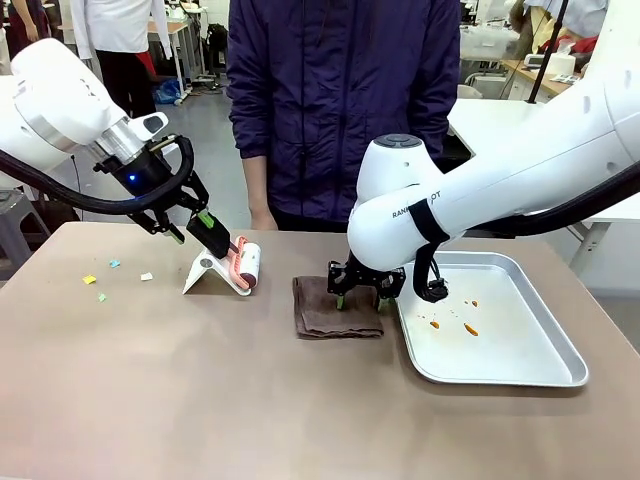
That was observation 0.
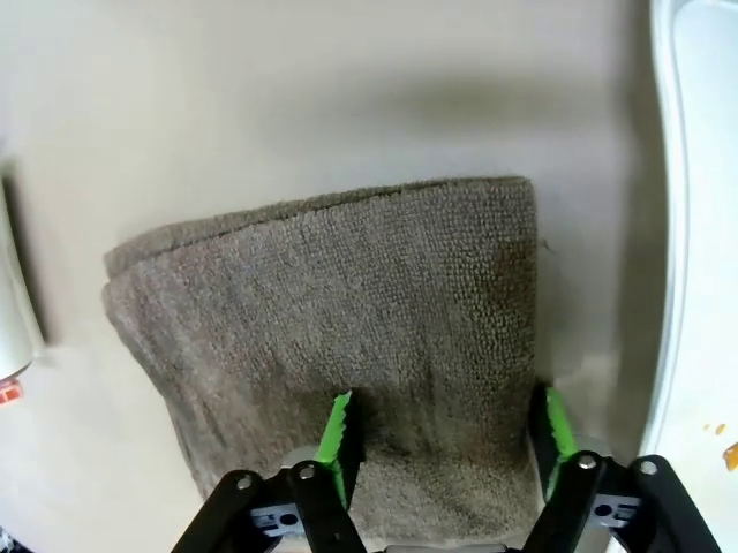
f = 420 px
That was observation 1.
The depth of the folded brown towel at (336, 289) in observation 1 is 130 mm.
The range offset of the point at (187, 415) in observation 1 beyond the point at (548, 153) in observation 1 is 50 mm.
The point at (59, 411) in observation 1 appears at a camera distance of 211 mm.
